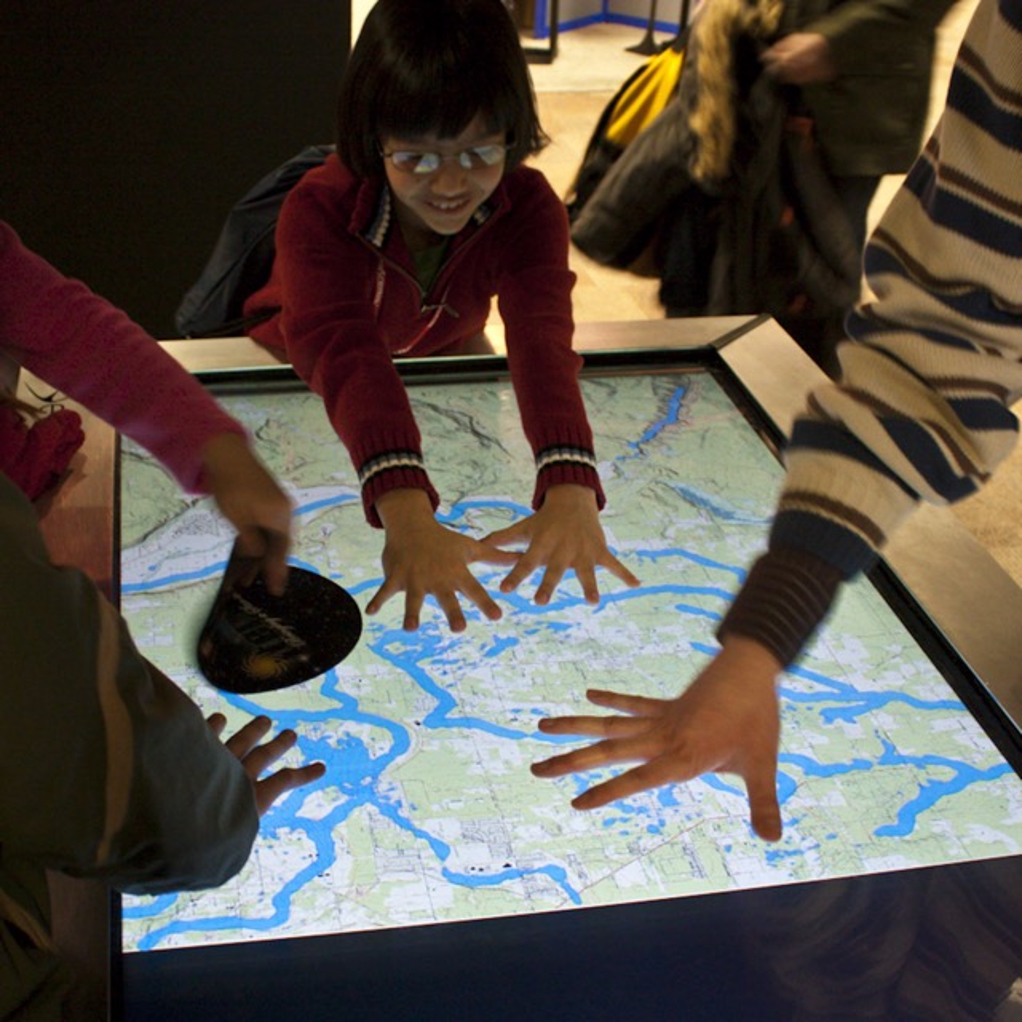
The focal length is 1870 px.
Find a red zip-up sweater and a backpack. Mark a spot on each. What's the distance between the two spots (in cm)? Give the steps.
Red zip-up sweater: at (395, 316), depth: about 202.2 cm
Backpack: at (243, 254), depth: about 219.2 cm
Offset across the image: about 20.9 cm
Depth offset = 219.2 - 202.2 = 17.0 cm
Distance = sqrt(offset across the image^2 + depth offset^2) = sqrt(20.9^2 + 17.0^2) = 26.9 cm
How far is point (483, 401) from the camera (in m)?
2.047
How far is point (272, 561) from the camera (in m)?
1.686
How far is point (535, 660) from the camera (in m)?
1.687
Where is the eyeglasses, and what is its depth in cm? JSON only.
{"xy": [438, 158], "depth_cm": 180.7}
